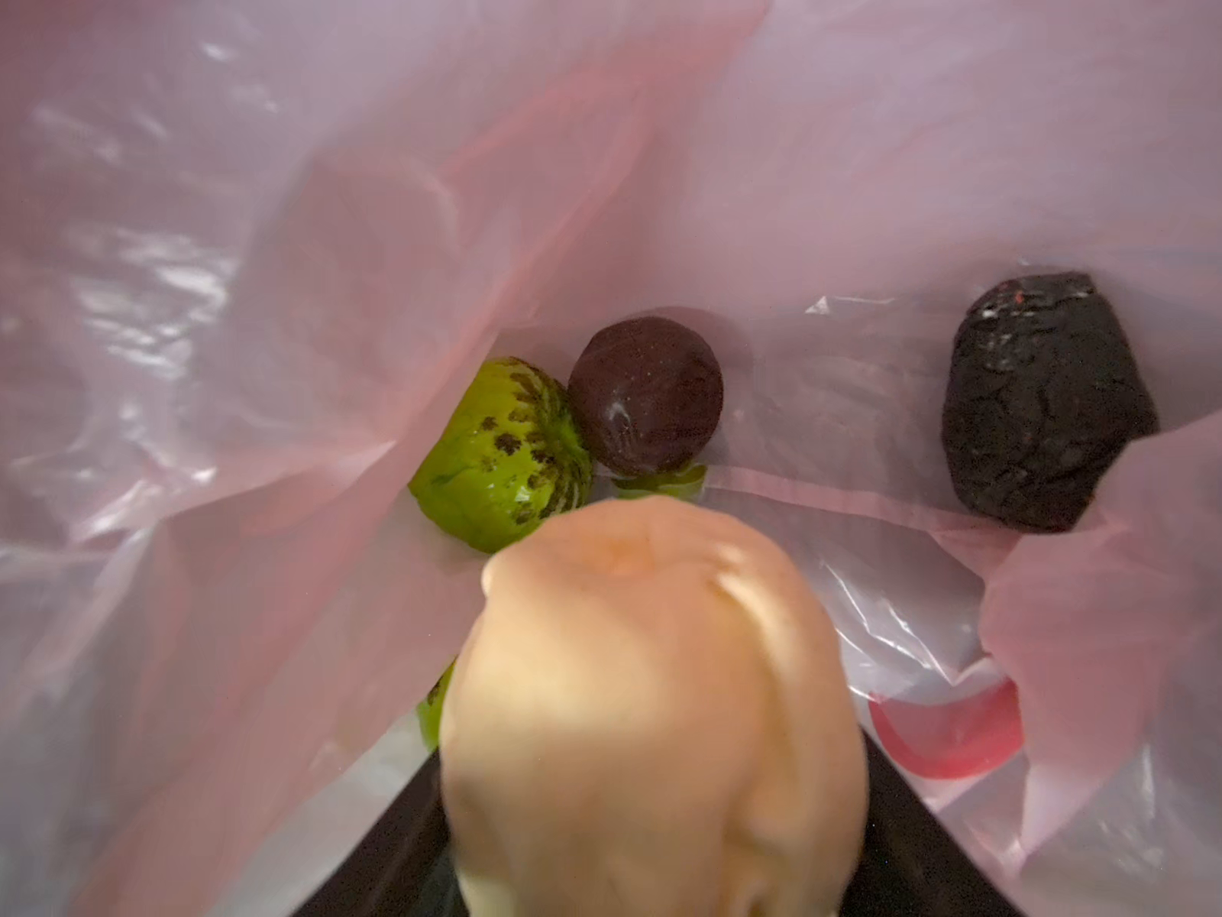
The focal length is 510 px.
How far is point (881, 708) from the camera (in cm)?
19.2
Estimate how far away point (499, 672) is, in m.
0.070
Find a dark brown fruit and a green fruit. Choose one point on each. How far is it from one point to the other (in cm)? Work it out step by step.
Dark brown fruit: pixel (648, 374), depth: about 18.7 cm
Green fruit: pixel (505, 472), depth: about 18.1 cm
Offset across the image: about 6.0 cm
Depth offset = 18.7 - 18.1 = 0.6 cm
Straight-line distance = sqrt(offset across the image^2 + depth offset^2) = sqrt(6.0^2 + 0.6^2) = 6.0 cm
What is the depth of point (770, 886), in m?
0.061
